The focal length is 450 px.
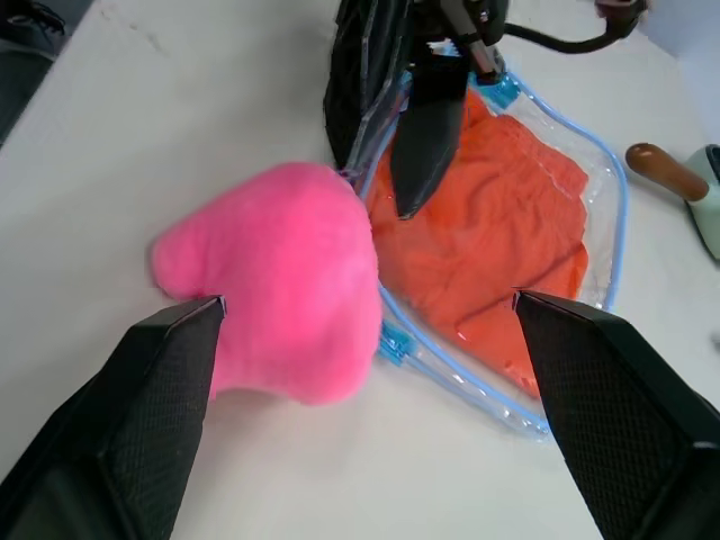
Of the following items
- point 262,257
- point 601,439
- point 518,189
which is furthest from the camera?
point 518,189

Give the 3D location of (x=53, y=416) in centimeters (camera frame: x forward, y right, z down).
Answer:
(5.9, -4.0, 1.9)

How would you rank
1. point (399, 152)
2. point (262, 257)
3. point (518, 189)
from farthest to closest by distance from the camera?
point (518, 189) > point (399, 152) > point (262, 257)

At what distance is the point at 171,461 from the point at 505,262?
24.6 centimetres

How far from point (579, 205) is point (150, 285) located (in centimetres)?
30.3

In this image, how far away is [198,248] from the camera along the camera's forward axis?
165 millimetres

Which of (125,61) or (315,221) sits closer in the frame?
(315,221)

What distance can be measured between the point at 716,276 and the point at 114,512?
2.002 feet

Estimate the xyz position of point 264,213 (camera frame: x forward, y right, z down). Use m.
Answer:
(0.152, -0.030, -0.020)

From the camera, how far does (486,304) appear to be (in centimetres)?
26.4

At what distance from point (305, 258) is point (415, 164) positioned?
70 millimetres

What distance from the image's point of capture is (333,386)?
0.147 m

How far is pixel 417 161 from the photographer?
18.4 centimetres

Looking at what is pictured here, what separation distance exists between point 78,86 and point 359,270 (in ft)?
0.577

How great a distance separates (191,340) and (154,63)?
0.723ft

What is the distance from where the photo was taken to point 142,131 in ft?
0.729

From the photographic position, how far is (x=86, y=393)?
0.061m

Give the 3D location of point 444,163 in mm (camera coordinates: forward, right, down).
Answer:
(181, 37, -44)

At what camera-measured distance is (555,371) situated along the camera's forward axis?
8.6 centimetres

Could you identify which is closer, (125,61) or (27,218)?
(27,218)

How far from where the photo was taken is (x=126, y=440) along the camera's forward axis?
5.8 cm

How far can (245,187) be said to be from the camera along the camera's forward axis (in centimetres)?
16.8
